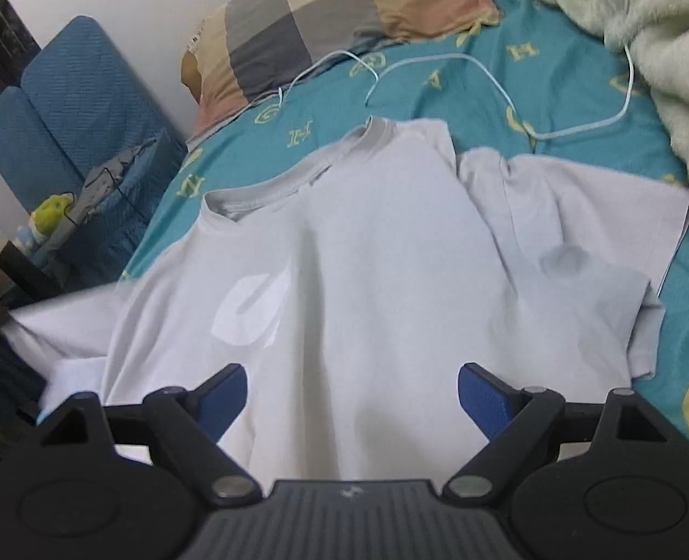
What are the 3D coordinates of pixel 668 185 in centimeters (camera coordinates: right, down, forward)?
(23.0, -6.7, 21.4)

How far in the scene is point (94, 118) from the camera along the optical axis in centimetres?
105.9

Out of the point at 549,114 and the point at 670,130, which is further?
the point at 549,114

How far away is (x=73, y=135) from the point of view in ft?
3.51

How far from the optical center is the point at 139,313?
1.262 feet

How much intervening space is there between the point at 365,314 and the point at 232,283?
133 millimetres

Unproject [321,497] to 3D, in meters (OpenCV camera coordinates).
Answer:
(-0.004, 0.032, 0.054)

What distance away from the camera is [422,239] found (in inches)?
11.03

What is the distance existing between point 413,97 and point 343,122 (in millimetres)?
98

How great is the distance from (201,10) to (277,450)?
1182 mm

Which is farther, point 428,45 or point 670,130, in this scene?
point 428,45

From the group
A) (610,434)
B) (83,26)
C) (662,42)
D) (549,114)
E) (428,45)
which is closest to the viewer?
(610,434)

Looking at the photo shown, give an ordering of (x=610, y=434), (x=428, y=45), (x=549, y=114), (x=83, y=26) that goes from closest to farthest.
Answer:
(x=610, y=434)
(x=549, y=114)
(x=428, y=45)
(x=83, y=26)

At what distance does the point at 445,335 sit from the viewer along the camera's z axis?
8.78 inches

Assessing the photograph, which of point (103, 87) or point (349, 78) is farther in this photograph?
point (103, 87)

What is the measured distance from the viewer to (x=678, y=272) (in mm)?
196

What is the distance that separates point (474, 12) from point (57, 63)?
1.23 metres

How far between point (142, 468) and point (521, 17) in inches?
28.46

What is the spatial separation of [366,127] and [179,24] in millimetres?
944

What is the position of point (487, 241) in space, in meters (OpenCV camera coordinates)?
(0.092, -0.025, 0.250)

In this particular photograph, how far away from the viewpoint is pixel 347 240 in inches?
12.26

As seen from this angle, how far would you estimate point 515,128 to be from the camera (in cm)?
36.2

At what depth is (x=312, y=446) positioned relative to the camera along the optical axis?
0.20 m
